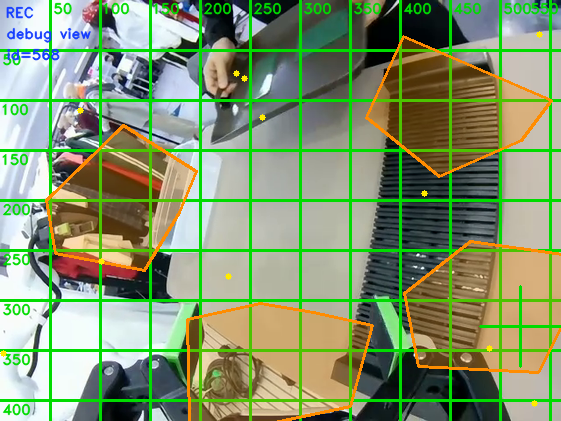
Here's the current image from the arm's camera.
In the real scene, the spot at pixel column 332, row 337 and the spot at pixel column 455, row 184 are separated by 11.7 in, point to point.
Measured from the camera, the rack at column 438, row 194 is 14.8 in away.
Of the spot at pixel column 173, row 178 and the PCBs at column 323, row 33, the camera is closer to the PCBs at column 323, row 33.
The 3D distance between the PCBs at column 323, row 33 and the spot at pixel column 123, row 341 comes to 78.5 in.
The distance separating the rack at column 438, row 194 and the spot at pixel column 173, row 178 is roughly 32.0 in.
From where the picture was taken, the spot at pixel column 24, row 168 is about 188.7 in away.
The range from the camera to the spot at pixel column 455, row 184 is 14.2 in.
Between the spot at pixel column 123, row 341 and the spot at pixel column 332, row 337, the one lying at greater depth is the spot at pixel column 123, row 341.
